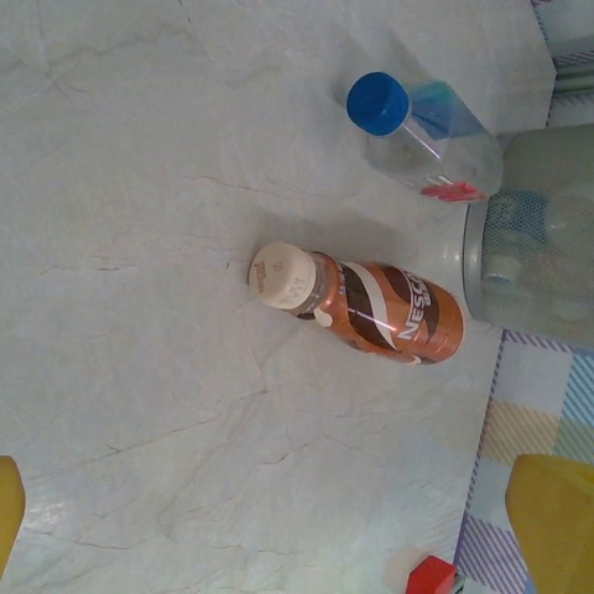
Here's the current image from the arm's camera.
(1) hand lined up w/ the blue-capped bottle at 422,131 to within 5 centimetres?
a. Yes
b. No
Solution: b. No
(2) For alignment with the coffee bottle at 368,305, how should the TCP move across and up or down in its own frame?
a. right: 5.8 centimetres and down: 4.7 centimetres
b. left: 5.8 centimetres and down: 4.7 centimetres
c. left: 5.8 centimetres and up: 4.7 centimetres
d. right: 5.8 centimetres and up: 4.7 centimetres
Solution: a. right: 5.8 centimetres and down: 4.7 centimetres
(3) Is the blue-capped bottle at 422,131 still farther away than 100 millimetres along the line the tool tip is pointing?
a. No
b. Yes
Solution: b. Yes
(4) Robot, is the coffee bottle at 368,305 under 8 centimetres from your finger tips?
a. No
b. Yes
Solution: a. No
